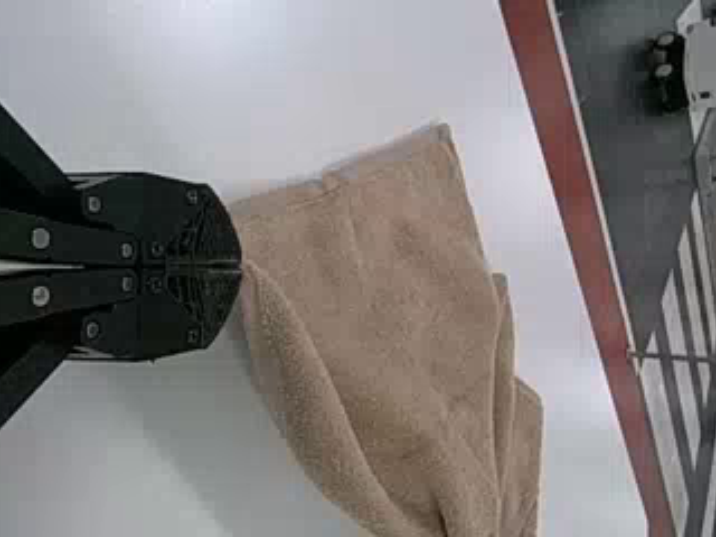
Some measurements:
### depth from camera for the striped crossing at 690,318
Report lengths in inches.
191.0 inches

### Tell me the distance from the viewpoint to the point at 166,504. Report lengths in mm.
255 millimeters

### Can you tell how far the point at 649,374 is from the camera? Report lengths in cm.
369.9 centimeters

